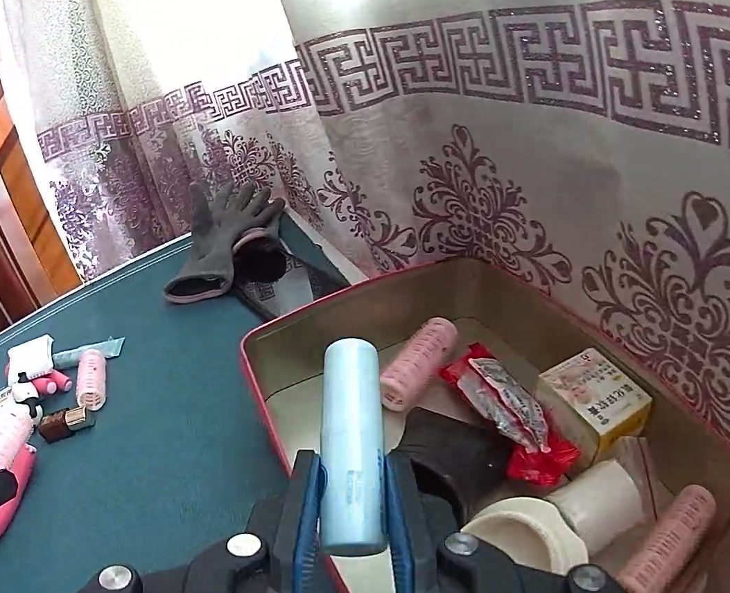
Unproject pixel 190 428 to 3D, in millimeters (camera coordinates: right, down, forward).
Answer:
(-129, 95, 284)

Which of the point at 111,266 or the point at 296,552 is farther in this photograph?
the point at 111,266

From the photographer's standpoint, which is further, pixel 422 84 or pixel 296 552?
pixel 422 84

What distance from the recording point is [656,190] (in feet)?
0.445

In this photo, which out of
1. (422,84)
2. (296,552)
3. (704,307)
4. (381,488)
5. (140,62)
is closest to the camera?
(296,552)

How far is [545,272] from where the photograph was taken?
241mm

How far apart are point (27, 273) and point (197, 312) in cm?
142.9

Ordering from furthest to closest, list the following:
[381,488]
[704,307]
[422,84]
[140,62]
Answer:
1. [140,62]
2. [422,84]
3. [704,307]
4. [381,488]

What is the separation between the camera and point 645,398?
182mm

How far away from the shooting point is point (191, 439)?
274 mm

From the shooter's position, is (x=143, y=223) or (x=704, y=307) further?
(x=143, y=223)

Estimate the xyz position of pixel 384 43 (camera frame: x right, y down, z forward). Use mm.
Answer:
(13, -162, 237)

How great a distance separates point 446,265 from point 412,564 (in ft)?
0.809

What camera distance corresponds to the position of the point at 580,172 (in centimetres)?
17.6

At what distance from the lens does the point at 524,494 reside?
18.2 cm

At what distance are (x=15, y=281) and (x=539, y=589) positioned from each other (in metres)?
1.787

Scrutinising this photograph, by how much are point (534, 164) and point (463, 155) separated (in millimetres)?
64

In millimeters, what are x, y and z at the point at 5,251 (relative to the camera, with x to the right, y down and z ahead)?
(-1325, -224, 1164)

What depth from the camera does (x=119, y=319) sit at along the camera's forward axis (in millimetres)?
447

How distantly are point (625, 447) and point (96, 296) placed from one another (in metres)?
0.617

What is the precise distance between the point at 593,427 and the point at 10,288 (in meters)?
1.792

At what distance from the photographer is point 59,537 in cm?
20.9

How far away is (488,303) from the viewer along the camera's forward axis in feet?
0.994
